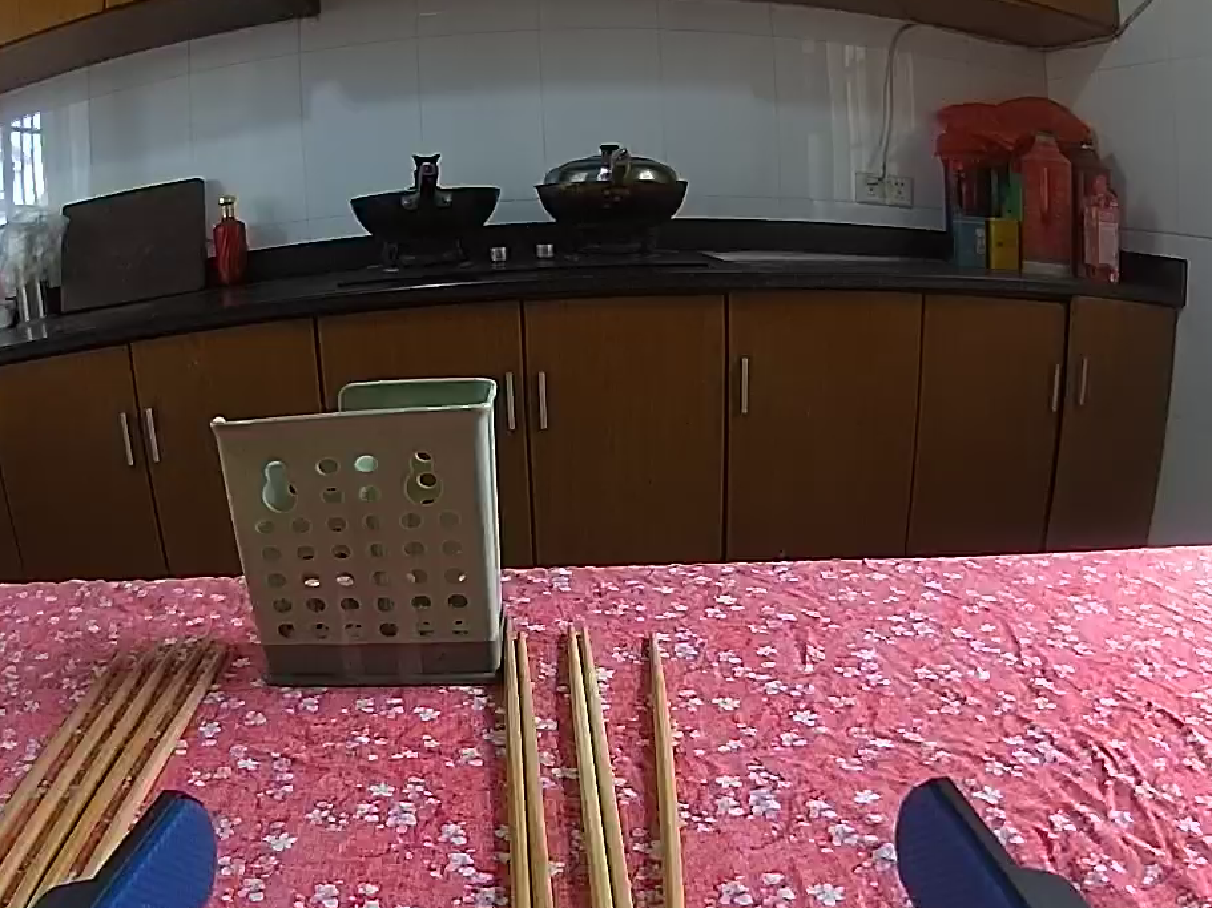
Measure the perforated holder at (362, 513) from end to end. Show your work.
True span: about 15.6 cm
Endpoints: (353, 384), (361, 683)
Apparent span = sqrt((361 - 353)^2 + (683 - 384)^2) = 299 px
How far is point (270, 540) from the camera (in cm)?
38.6
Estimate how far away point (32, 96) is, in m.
1.657
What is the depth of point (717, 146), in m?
1.864
